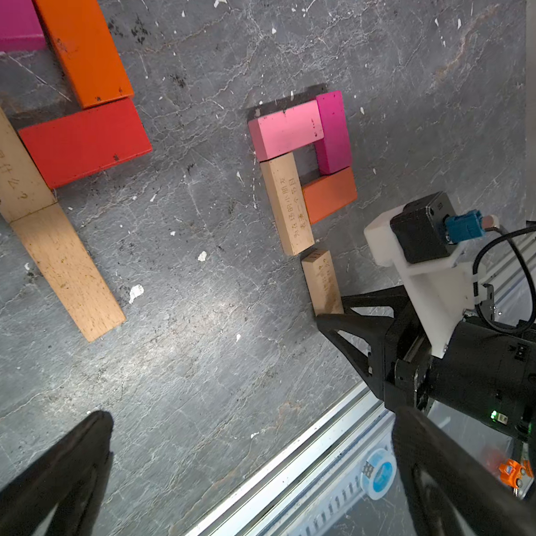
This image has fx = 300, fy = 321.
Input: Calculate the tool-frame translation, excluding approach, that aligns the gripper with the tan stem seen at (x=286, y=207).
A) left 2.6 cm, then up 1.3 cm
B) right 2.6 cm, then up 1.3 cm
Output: B
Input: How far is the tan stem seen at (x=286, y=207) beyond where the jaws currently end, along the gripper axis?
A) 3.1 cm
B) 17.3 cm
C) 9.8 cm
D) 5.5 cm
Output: B
